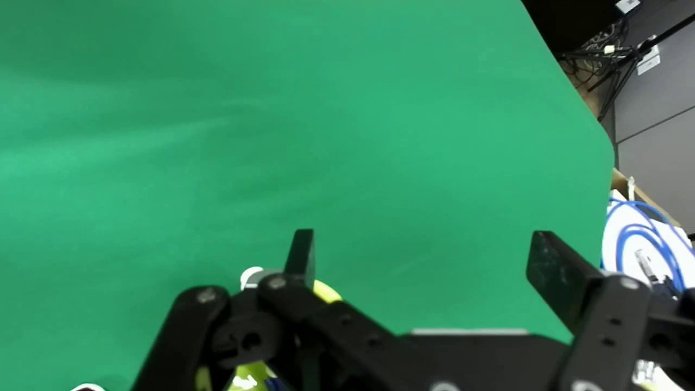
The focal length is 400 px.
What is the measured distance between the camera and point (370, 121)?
445mm

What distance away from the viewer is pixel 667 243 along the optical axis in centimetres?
68.3

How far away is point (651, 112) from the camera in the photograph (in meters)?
2.314

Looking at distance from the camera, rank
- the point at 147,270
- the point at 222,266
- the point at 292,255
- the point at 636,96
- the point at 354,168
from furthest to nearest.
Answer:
the point at 636,96
the point at 354,168
the point at 222,266
the point at 147,270
the point at 292,255

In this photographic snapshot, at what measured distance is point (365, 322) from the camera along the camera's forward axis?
9.1cm

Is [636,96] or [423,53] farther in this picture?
[636,96]

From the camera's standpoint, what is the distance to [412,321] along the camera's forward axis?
37.7 cm

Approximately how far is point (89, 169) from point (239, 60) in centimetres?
17.3

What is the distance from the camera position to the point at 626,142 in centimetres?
236.0

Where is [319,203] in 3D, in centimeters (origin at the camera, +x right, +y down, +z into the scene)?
(-2.8, 0.5, 37.5)

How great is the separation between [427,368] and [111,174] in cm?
29.9

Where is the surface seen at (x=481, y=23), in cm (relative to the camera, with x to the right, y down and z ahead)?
(21.2, -27.9, 63.8)

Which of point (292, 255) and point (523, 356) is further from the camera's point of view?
point (292, 255)

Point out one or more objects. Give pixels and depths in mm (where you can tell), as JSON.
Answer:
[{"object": "yellow mug", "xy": [325, 291]}, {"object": "green-covered counter", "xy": [379, 136], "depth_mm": 444}, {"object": "white-ended blue marker", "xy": [251, 275]}]

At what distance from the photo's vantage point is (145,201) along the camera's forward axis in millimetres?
302

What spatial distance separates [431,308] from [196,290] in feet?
1.056

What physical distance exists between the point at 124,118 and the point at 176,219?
92mm

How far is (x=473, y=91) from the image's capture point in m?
0.563
